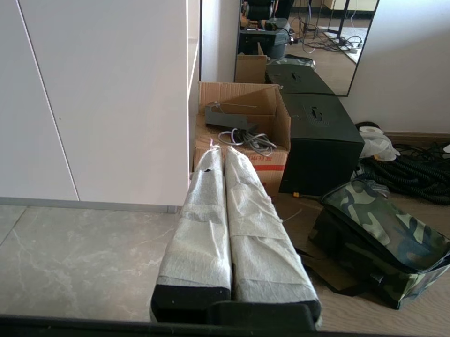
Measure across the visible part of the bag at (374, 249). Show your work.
Physical size ~ 28.6 cm
Edges: (346, 294), (401, 210)
Size in pixels = sqrt((401 - 346)**2 + (294 - 210)**2) = 100 px
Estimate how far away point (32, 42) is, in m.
0.667
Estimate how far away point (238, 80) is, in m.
1.295
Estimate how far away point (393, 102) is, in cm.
133.2
